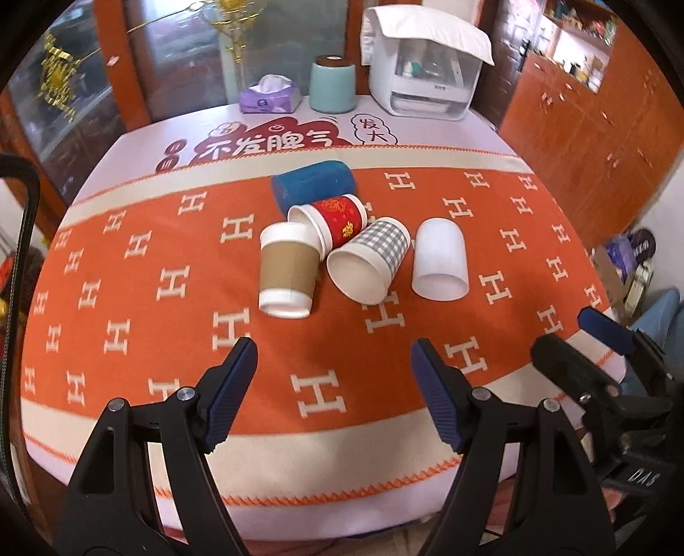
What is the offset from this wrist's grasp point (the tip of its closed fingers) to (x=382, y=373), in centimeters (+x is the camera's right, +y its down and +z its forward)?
(5.0, 7.6, 13.0)

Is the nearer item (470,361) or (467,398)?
(467,398)

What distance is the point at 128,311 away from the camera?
272 millimetres

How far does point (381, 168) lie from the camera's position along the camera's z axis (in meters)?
0.44

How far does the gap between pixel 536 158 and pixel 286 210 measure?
2213 mm

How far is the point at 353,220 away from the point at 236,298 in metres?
0.17

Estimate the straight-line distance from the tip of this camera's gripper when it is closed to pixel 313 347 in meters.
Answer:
0.15

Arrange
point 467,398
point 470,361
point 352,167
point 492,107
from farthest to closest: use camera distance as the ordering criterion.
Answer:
point 492,107, point 352,167, point 470,361, point 467,398

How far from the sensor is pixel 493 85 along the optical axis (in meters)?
2.15

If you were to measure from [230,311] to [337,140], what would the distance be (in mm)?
389

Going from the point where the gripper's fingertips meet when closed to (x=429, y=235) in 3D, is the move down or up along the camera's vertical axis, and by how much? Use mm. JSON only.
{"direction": "up", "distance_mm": 76}

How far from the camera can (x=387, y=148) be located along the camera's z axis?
480 millimetres

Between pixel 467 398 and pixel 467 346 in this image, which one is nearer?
pixel 467 398

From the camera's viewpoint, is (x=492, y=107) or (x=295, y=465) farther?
(x=492, y=107)

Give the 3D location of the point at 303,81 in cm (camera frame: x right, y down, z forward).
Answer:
(-9.8, -56.3, 64.0)

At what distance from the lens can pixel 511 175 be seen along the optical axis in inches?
19.01

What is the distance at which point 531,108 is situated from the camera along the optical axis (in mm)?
1374

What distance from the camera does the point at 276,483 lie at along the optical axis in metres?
0.19

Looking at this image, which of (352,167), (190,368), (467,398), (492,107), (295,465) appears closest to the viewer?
(467,398)

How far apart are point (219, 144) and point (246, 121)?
11.0 cm

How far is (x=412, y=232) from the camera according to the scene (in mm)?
365

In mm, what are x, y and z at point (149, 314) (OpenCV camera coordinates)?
(-241, 58, 274)

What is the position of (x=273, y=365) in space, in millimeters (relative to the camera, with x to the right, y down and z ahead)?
(-65, 101, 259)

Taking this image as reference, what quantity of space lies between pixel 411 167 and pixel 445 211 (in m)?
0.12

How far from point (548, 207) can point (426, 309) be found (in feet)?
1.44

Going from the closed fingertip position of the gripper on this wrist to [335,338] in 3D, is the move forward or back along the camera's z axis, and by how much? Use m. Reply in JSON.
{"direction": "forward", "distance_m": 0.149}

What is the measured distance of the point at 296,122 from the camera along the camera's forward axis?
0.53m
